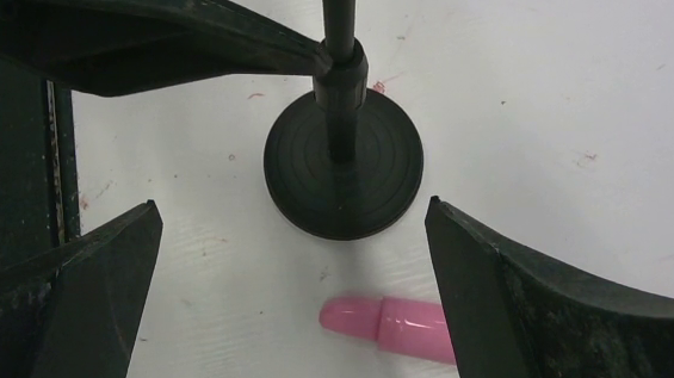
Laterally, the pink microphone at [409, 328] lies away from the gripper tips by 6 centimetres right.
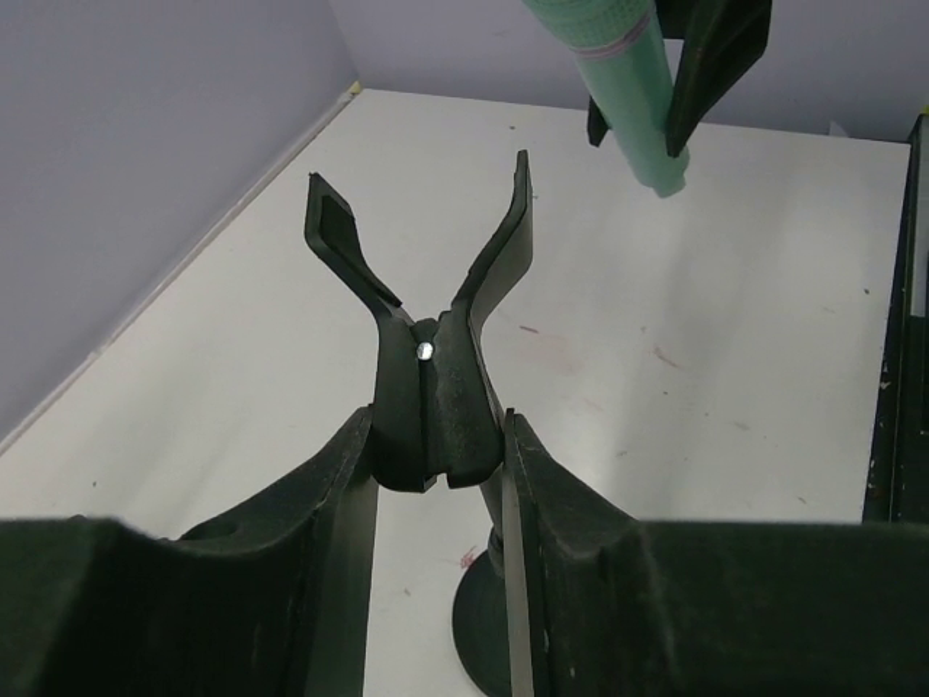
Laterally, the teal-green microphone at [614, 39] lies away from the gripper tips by 6 centimetres right.
